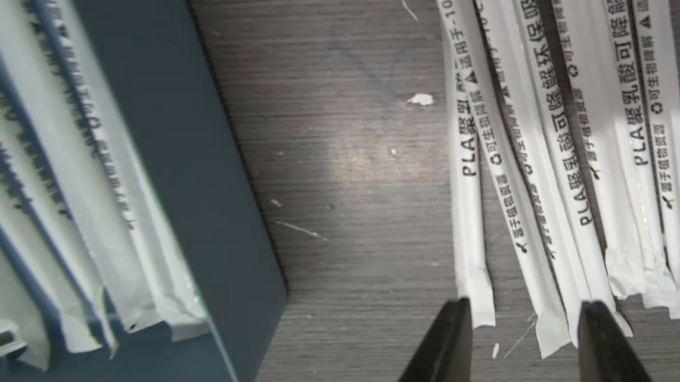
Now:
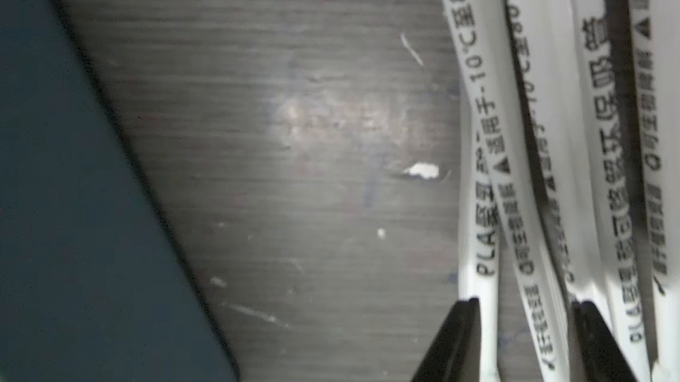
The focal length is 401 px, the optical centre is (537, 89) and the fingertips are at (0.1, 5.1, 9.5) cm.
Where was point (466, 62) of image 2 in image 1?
[442, 5]
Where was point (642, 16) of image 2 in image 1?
out of view
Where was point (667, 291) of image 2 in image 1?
[602, 177]
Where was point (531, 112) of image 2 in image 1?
[488, 39]
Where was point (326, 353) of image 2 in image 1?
[354, 264]
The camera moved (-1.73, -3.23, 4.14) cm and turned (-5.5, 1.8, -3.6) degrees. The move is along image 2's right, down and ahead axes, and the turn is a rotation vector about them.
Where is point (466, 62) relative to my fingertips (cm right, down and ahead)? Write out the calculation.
In image 1: (442, 5)
Lens distortion: small
Without the rotation = (442, 5) rotated by (5.5, -1.8, 3.6) degrees = (433, -43)
Disparity in y = -43 − 62 = -105 px
Pixels from centre = -43 − 89 = -132 px
Depth = (focal length × move down − pixels from centre × move ahead) ÷ disparity = (401 × (-3.23) − (-132) × 4.14) ÷ (-105) = (-1295.23 − (-546.48)) ÷ (-105) = -748.75 ÷ (-105) = 7.1 cm
Right of the camera = (x − centre x) × depth ÷ focal length = (466 − 537) × 7.1 ÷ 401 = -1.3 cm
Down from the camera = (y − centre y) × depth ÷ focal length = (62 − 89) × 7.1 ÷ 401 = -0.5 cm
From the fingertips = (right, down, depth) − fingertips = (-1.3, -0.5, 7.1) − (0.1, 5.1, 9.5) = (-1.4, -5.6, -2.4) cm
If I closed now, would that point be between the fingertips? no
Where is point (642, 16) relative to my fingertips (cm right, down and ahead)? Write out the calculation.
In image 1: out of view, so can't triangulate
Estimated depth ≈ 7.8 cm
Right of the camera = (x − centre x) × depth ÷ focal length = (642 − 537) × 7.8 ÷ 401 = 2.0 cm
Down from the camera = (y − centre y) × depth ÷ focal length = (16 − 89) × 7.8 ÷ 401 = -1.4 cm
From the fingertips = (right, down, depth) − fingertips = (2.0, -1.4, 7.8) − (0.1, 5.1, 9.5) = (1.9, -6.5, -1.7) cm
If I closed now, would that point be between the fingertips? no
